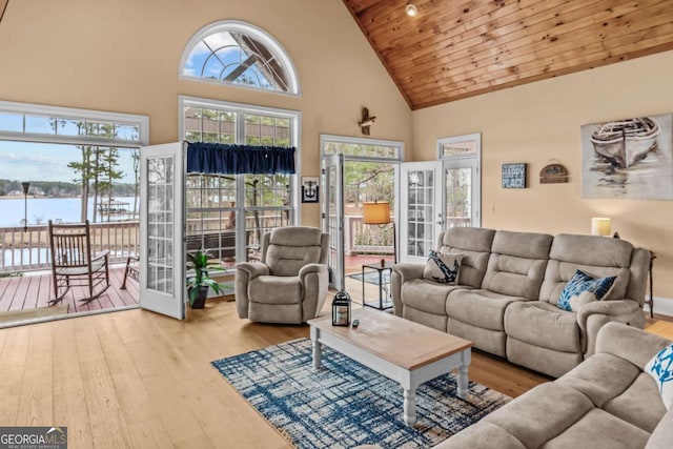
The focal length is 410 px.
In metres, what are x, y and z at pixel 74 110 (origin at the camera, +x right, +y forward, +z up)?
(-2.87, 4.44, 1.24)

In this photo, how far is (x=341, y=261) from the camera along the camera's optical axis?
231 inches

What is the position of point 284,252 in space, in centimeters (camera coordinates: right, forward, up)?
(-62, 487, -34)

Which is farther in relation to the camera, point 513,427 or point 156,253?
point 156,253

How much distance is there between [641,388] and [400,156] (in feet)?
19.3

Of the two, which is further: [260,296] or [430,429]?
[260,296]

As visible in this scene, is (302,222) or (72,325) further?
(302,222)

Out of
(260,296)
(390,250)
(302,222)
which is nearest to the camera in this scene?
(260,296)

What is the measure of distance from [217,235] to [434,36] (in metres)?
4.23

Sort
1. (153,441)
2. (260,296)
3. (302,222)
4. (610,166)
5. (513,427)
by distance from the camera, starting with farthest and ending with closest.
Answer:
1. (302,222)
2. (610,166)
3. (260,296)
4. (153,441)
5. (513,427)

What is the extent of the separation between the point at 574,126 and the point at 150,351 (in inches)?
223

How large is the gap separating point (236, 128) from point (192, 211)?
1.29 metres

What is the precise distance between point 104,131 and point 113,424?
3.44 m

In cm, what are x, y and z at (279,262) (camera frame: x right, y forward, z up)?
(-68, 481, -45)

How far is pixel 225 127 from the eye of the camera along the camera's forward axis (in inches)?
219

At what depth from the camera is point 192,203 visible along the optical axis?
17.6ft

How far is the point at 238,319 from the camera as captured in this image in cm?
452

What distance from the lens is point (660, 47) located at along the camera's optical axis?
181 inches

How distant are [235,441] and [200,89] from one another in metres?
4.35

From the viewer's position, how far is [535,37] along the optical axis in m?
5.17

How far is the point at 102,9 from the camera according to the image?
458 centimetres

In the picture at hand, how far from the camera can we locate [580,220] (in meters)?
5.37

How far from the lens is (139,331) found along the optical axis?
4.10 m
